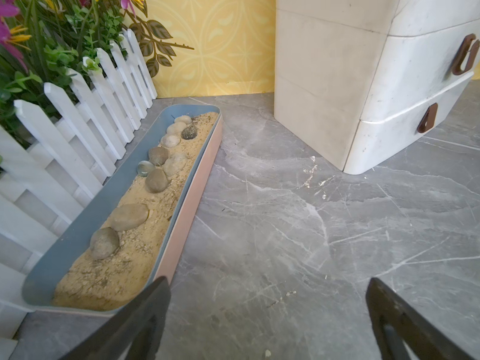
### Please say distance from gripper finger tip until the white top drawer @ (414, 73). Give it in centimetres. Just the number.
23.7

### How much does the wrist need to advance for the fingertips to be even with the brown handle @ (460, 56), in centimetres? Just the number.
20.1

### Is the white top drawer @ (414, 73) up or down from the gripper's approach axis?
up

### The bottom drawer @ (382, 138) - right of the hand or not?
yep

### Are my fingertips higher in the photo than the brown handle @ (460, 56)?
nope

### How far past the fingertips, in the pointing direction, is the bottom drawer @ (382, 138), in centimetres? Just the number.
17.7

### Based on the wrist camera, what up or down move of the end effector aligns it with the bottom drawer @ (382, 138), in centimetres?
up 1.4

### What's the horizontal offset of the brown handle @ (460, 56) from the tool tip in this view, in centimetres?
right 22.5

